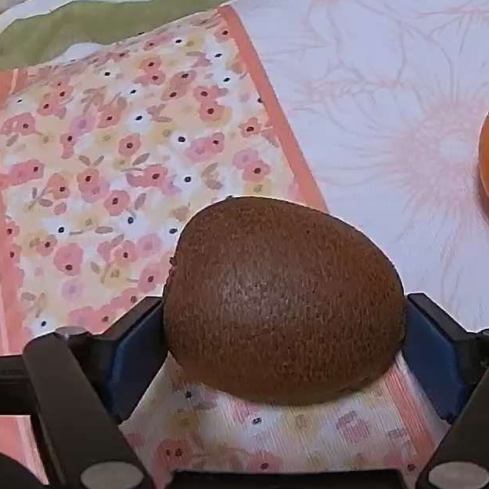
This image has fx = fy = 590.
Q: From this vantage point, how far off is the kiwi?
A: The depth is 13.4 cm.
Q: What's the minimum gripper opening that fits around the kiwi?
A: 6.0 cm
